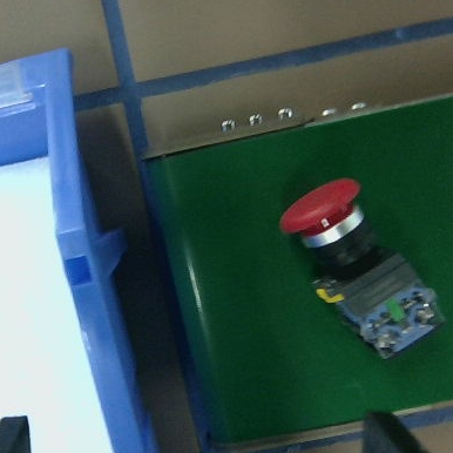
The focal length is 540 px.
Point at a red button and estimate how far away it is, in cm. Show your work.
Position in the image: (325, 205)
Endpoints: (283, 230), (360, 186)
Size in pixels = √((360 − 283)² + (230 − 186)²) = 89 px
Physical size ≈ 4.0 cm
Distance from the camera = focal length × physical size ÷ size in pixels = 540 × 4.0 ÷ 89 = 24.3 cm
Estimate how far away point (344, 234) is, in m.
0.25
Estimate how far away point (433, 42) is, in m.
0.32
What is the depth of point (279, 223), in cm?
26.4
